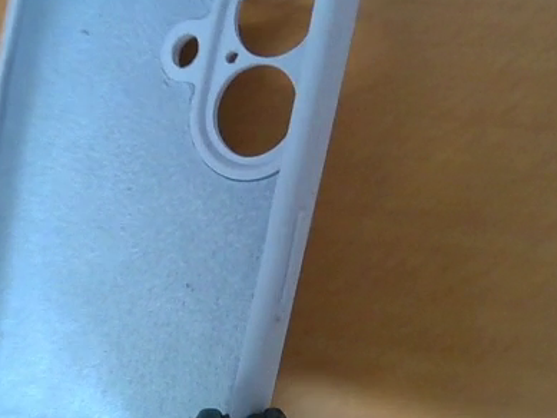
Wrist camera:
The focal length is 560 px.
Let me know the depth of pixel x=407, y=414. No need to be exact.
Pixel x=407, y=414 has a depth from the camera of 12 cm.

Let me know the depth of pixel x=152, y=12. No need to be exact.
Pixel x=152, y=12 has a depth from the camera of 12 cm.

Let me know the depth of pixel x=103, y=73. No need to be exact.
Pixel x=103, y=73 has a depth from the camera of 12 cm.

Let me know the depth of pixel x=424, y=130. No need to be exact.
Pixel x=424, y=130 has a depth from the camera of 11 cm.

